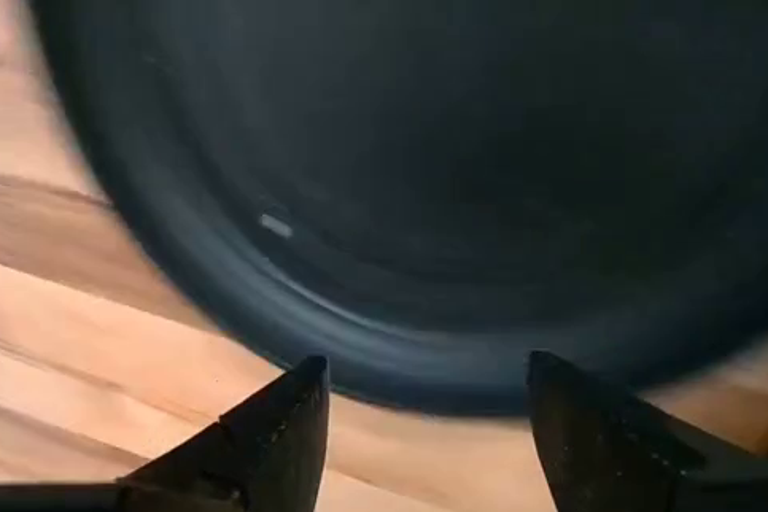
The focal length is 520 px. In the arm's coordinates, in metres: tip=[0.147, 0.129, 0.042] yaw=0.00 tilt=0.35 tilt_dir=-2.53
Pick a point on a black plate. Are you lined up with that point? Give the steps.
Black plate: at (498, 177)
Going straight down, the gripper lands at: (464, 272)
Gap right in the image: about 0.006 m
Gap up in the image: about 0.027 m
Image right, in the arm's axes = (cos(yaw), sin(yaw)) = (cos(0.00), sin(0.00)) = (1.000, 0.000)
Image up, in the arm's axes = (-sin(yaw), cos(yaw)) = (0.000, 1.000)
Move = gap right * image right + gap up * image up = 0.006 * (1.000, 0.000) + 0.027 * (0.000, 1.000) = (0.006, 0.027) m
Target = tip + move = (0.147, 0.129) + (0.006, 0.027) = (0.153, 0.156) m
Length of the move = sqrt(0.006^2 + 0.027^2) = 0.028 m
Lined up (within 0.02 m)? 0.028 >= 0.02, so no
